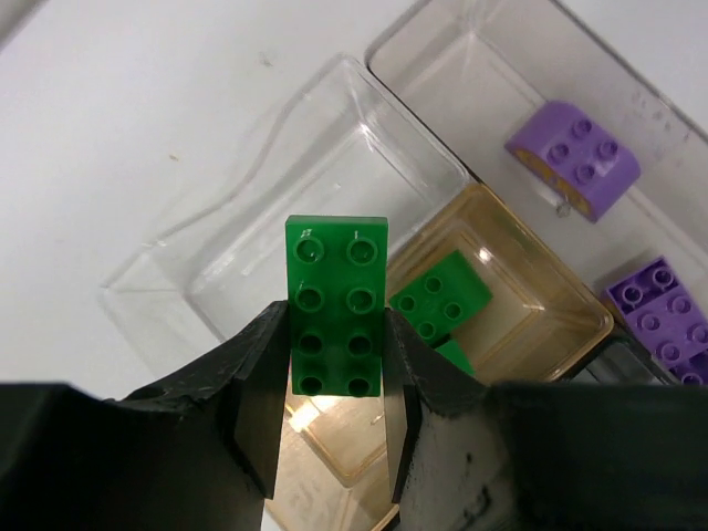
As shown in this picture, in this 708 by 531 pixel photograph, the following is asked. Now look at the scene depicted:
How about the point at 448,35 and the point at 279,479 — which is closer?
the point at 279,479

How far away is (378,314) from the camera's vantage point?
13.7 cm

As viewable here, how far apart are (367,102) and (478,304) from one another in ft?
0.433

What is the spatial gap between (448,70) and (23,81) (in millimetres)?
278

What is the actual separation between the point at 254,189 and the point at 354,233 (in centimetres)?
14.7

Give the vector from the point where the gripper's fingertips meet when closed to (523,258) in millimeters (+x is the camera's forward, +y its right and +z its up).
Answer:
(51, 85, 22)

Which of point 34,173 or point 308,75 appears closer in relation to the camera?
point 308,75

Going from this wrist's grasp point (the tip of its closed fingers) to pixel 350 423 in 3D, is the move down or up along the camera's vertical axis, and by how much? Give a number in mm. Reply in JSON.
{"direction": "down", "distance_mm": 70}

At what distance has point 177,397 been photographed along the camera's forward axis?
0.071 metres

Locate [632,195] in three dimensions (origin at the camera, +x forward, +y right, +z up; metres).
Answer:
(0.230, 0.149, 0.040)

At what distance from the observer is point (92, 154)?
0.278m

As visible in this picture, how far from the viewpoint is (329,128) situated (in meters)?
0.255

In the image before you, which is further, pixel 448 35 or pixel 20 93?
pixel 20 93

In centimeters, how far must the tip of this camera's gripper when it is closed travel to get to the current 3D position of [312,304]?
1.5

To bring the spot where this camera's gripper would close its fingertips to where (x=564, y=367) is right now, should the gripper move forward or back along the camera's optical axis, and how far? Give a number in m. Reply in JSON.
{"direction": "forward", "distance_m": 0.026}

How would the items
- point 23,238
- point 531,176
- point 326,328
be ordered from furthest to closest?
point 23,238 → point 531,176 → point 326,328

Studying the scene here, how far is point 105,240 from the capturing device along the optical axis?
273 millimetres

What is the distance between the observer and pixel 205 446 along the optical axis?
0.211ft

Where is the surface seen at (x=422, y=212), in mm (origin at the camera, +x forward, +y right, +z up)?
(245, 38, 32)

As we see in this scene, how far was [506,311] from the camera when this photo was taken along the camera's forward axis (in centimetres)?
23.6

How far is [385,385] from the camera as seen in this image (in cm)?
13.1

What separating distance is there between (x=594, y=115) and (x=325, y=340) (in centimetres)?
19.9

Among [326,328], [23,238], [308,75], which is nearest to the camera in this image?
[326,328]

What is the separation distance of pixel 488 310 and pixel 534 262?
0.174 feet

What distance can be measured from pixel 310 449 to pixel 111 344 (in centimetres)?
14.0

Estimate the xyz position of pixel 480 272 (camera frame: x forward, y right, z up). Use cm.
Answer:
(23.8, 6.9, -0.2)

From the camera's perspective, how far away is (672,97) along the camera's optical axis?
0.229m
